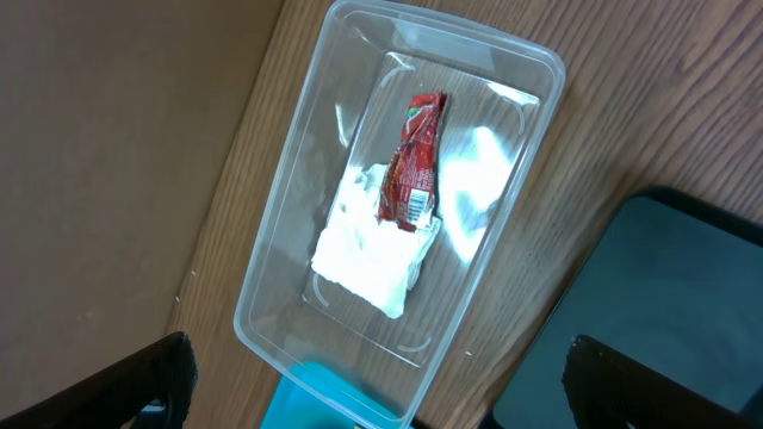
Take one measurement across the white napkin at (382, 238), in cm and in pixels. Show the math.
True size: about 11.2 cm
Edges: (329, 215), (423, 257)
Size in the image = sqrt((423 - 329)^2 + (257 - 215)^2) = 103 px
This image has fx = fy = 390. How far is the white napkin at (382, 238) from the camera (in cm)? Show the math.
Depth = focal length * true size / size in the image = 390 * 11.2 / 103 = 42.4 cm
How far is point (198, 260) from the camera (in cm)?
51.1
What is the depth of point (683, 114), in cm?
30.1
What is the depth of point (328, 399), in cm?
41.9
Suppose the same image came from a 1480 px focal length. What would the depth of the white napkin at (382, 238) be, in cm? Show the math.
Depth = focal length * true size / size in the image = 1480 * 11.2 / 103 = 160.9 cm
